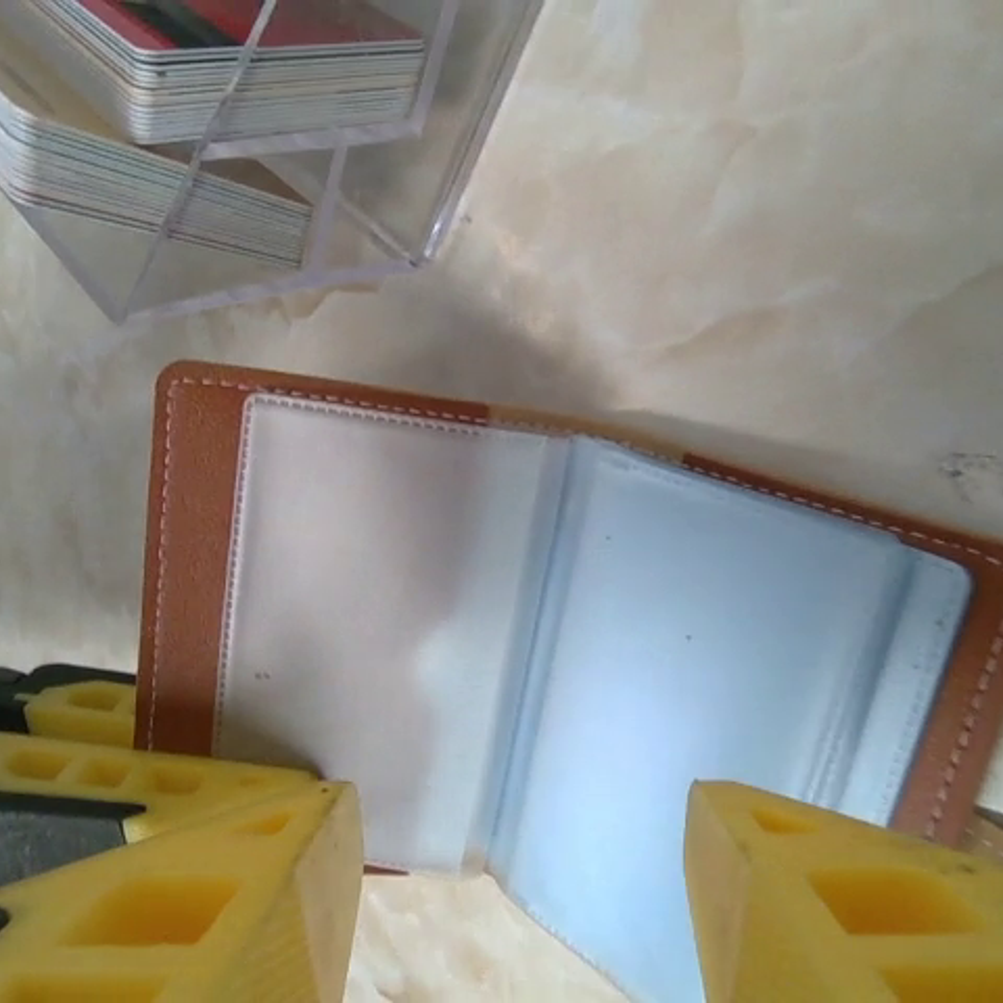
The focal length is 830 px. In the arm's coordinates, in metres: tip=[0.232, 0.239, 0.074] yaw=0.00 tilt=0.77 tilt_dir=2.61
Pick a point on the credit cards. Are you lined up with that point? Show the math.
Credit cards: at (207, 86)
Going straight down, the gripper lands at: (723, 708)
Error right in the picture: about -0.070 m
Error up in the picture: about 0.100 m
Picture right, in the arm's axes = (cos(yaw), sin(yaw)) = (cos(0.00), sin(0.00)) = (1.000, 0.000)
Picture up, in the arm's axes = (-sin(yaw), cos(yaw)) = (0.000, 1.000)
Move = error right * picture right + error up * picture up = -0.070 * (1.000, 0.000) + 0.100 * (0.000, 1.000) = (-0.070, 0.100) m
New position = tip + move = (0.232, 0.239) + (-0.070, 0.100) = (0.162, 0.339) m
Distance to move = sqrt((-0.070)^2 + 0.100^2) = 0.122 m
Lined up (within 0.02 m)? 0.122 >= 0.02, so no
